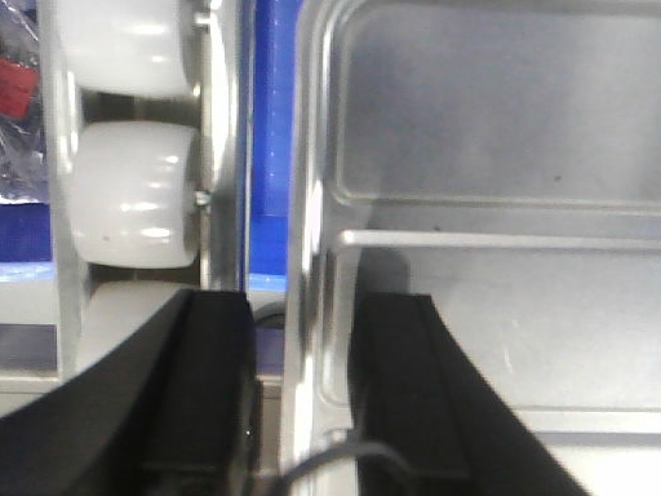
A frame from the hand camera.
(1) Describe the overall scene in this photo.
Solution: A close-up view shows a grey plastic or metal surface with raised ridges beside a rail holding a column of white rollers. Blue surfaces and some clear, crinkled wrapping with a red patch are visible toward the left. Two dark, blurry gripper fingers reach in from the bottom.
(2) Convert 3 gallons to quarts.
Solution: 12 quarts
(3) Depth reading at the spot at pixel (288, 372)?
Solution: 5.0 in
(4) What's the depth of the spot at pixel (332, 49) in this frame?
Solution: 4.3 in
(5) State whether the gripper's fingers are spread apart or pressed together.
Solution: The gripper's fingers are spread apart, with a gap between them.
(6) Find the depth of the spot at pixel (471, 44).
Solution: 4.4 in
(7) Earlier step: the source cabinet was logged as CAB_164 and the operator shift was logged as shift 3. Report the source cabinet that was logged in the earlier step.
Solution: The source cabinet was logged as CAB_164.
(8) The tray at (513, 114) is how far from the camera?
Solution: 4.5 in
